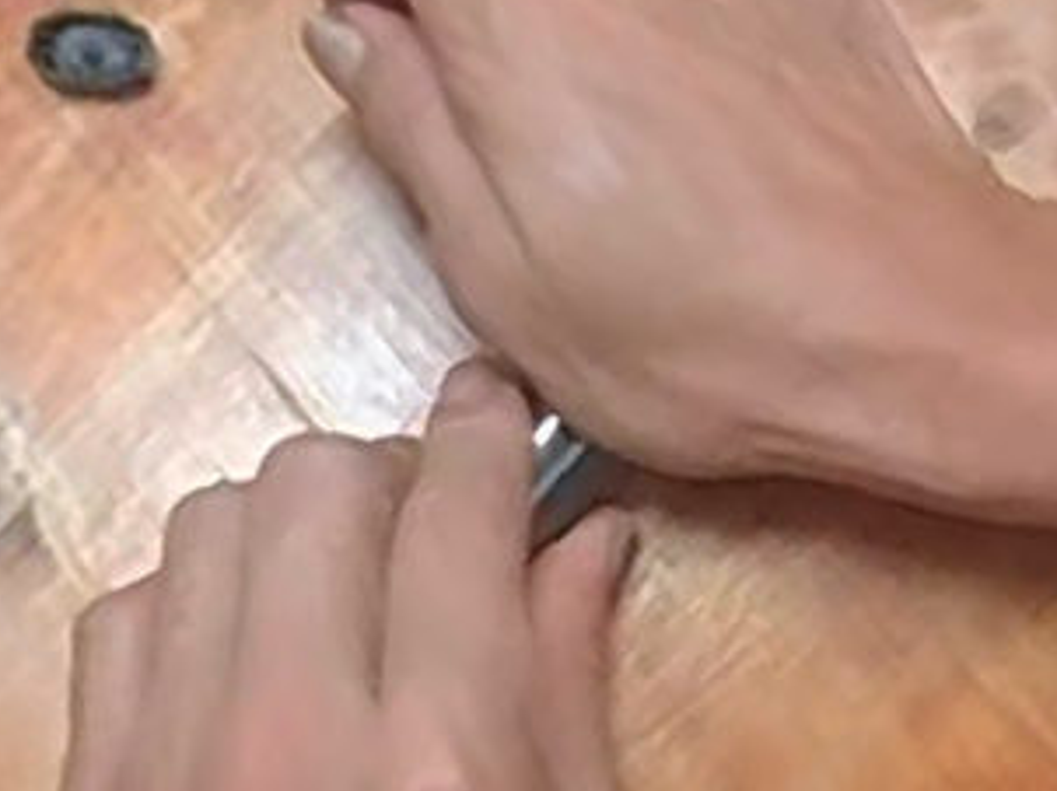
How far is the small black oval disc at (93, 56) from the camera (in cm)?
39.0
